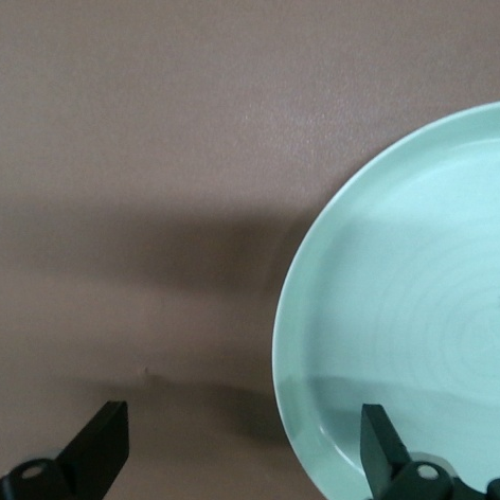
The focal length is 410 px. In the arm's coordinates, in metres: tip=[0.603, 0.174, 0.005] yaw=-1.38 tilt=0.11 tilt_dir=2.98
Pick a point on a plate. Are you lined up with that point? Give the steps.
Plate: at (443, 299)
Going straight down, the gripper lands at: (247, 401)
Offset right in the picture ≈ 0.079 m
Offset up in the picture ≈ 0.045 m
Picture right, in the arm's axes = (cos(yaw), sin(yaw)) = (cos(-1.38), sin(-1.38)) = (0.190, -0.982)
Picture up, in the arm's axes = (-sin(yaw), cos(yaw)) = (0.982, 0.190)
Move = offset right · picture right + offset up · picture up = 0.079 · (0.190, -0.982) + 0.045 · (0.982, 0.190) = (0.059, -0.069) m
Goal = tip + move = (0.603, 0.174) + (0.059, -0.069) = (0.662, 0.105) m
Length of the move = √(0.059² + (-0.069)²) = 0.091 m
Lined up (within 0.02 m)? 0.091 ≥ 0.02, so no
